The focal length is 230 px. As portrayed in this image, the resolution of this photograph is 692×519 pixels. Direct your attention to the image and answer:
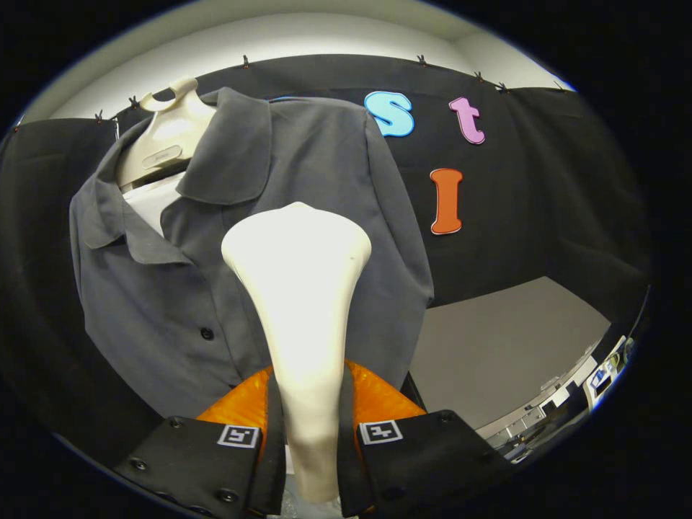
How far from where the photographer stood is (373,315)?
22.5 centimetres

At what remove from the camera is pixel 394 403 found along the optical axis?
3.38 inches

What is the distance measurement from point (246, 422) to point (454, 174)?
1.165m

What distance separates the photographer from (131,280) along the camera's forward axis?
6.48 inches

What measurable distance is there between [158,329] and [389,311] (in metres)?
0.255

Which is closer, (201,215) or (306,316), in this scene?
(306,316)

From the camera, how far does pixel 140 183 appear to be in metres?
0.167

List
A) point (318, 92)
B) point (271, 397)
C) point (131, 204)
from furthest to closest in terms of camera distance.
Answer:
point (318, 92) → point (131, 204) → point (271, 397)

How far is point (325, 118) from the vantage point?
18.5 cm

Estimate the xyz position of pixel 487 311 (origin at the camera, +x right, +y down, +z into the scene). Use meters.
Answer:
(0.326, 0.130, 0.440)

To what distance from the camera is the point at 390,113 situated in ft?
2.574

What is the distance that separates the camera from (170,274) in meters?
0.178

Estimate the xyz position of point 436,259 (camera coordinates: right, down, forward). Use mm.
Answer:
(445, 1, 1078)

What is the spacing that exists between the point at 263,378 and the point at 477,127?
1.381m

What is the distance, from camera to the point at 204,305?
19.4 cm

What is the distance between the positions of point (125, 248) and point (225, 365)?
0.187m

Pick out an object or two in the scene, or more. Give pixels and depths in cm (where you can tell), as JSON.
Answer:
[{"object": "grey button-up shirt", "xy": [180, 288], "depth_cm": 18.4}, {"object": "grey floor", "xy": [491, 346], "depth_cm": 33.9}, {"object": "cream hanger form", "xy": [166, 136]}, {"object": "cream garment steamer", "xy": [300, 288]}, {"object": "small screen", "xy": [599, 378]}, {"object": "black cloth wall", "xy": [535, 215]}]
